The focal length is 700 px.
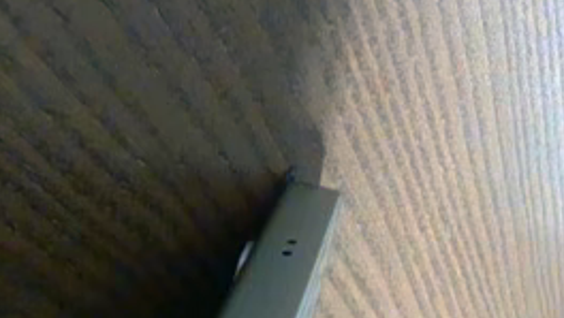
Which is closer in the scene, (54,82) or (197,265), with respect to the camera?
(54,82)

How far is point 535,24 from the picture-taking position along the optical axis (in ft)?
0.485

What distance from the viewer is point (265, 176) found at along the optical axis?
103 millimetres

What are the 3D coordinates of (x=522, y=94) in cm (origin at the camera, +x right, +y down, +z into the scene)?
(5.0, -1.3, 15.7)

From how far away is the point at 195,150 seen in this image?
0.298ft

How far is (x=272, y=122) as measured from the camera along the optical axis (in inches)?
3.94

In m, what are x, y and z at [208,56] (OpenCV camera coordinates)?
(-0.009, -0.013, 0.086)

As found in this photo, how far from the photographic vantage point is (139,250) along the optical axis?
0.296 feet

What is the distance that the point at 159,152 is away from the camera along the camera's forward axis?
8.6 cm

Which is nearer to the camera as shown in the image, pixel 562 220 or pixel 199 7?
pixel 199 7

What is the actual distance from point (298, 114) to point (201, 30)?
2.4 centimetres

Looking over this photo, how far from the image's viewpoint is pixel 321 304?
131 millimetres

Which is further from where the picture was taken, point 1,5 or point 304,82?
point 304,82

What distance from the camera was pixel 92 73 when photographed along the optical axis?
0.246ft

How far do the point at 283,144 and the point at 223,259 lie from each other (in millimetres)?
19

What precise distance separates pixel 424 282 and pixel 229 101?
86 mm

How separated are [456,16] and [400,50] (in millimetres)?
15

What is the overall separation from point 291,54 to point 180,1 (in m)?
0.022

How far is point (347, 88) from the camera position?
0.361ft

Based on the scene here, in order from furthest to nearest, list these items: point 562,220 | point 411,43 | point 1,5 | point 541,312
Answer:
1. point 541,312
2. point 562,220
3. point 411,43
4. point 1,5

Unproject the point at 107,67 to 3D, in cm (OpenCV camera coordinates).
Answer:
(-1.9, -1.0, 7.6)

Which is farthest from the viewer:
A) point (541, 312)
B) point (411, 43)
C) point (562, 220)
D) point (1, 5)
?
point (541, 312)

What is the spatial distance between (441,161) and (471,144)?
1.0 centimetres
